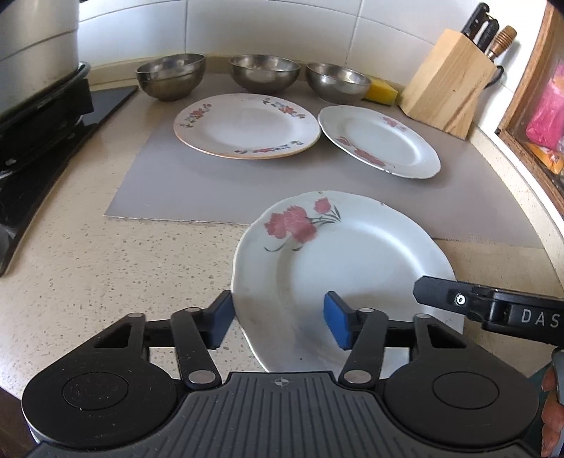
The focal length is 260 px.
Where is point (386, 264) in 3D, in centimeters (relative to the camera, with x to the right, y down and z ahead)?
(8.3, 2.0, 19.5)

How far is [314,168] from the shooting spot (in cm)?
26.6

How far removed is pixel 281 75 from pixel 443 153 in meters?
0.293

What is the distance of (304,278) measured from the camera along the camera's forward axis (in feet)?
0.589

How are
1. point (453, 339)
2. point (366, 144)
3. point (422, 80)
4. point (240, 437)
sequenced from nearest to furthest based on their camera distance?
point (240, 437)
point (453, 339)
point (366, 144)
point (422, 80)

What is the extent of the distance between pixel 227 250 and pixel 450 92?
49.7 cm

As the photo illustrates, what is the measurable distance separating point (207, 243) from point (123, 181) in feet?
0.391

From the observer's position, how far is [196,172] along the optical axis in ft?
0.783

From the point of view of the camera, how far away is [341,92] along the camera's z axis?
359 mm

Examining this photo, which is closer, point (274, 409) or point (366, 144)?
point (274, 409)

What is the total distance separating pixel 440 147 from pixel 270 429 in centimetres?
47.8

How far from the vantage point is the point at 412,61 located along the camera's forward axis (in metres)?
0.418

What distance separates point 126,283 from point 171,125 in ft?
0.721

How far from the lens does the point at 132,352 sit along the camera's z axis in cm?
6.5

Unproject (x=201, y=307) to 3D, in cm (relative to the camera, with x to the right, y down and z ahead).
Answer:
(-5.2, 4.4, 16.1)

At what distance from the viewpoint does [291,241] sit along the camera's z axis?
19.2cm

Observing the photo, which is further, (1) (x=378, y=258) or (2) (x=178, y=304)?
(1) (x=378, y=258)

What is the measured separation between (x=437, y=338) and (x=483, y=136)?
22.15 inches

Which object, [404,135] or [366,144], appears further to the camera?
[404,135]

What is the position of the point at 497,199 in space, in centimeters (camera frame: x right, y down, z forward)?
(35.4, -6.5, 31.7)

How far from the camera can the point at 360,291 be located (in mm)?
177

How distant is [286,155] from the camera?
273 millimetres

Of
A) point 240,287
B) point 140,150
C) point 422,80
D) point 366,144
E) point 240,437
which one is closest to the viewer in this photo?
point 240,437
